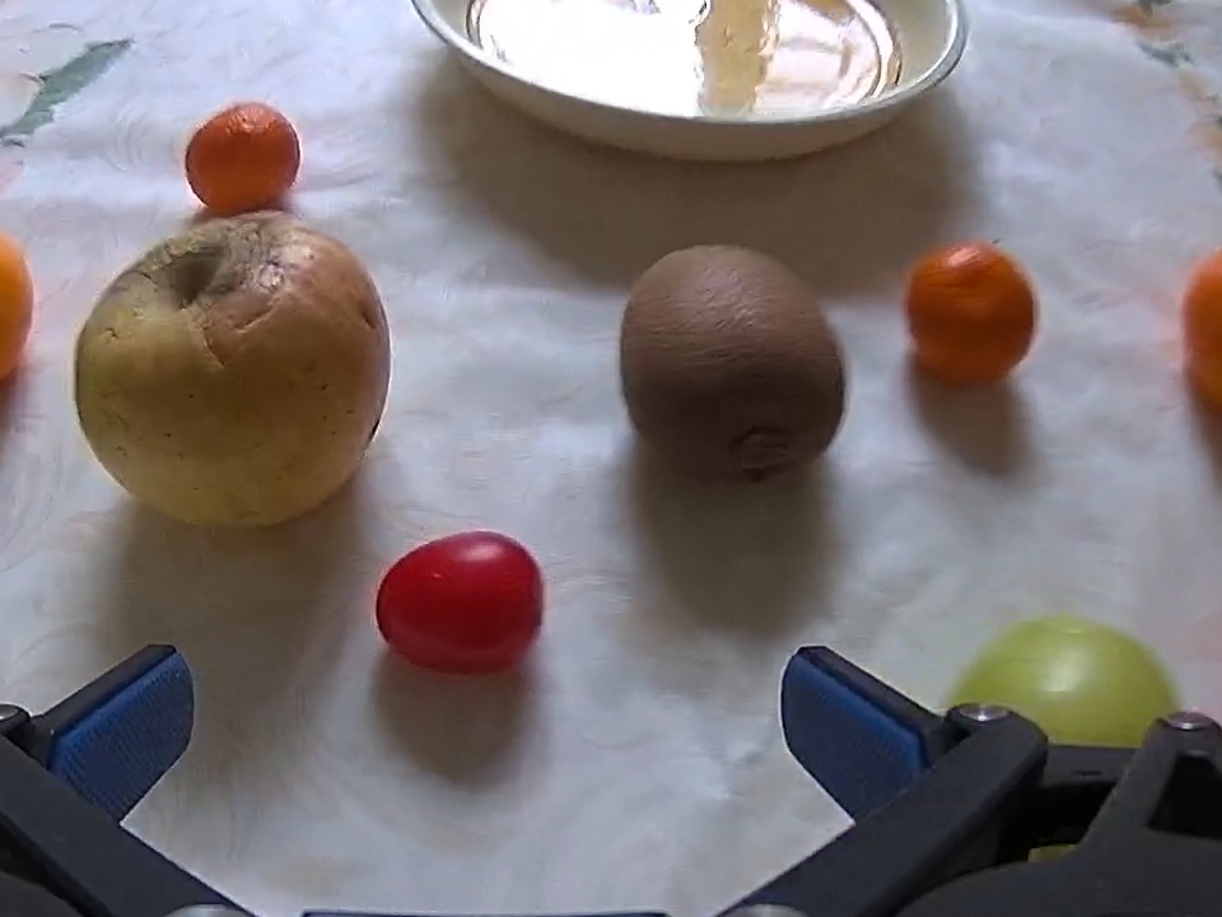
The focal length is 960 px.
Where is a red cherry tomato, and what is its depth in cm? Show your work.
Location: (461, 604)
Opposite edges: (376, 603), (544, 603)
Apparent span = 544 - 376 = 168 px
Physical span: about 3.4 cm
Distance from the camera = focal length * physical span / apparent span = 960 * 3.4 / 168 = 19.4 cm
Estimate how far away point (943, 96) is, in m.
0.302
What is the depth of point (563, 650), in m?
0.199
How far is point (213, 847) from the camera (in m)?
0.178
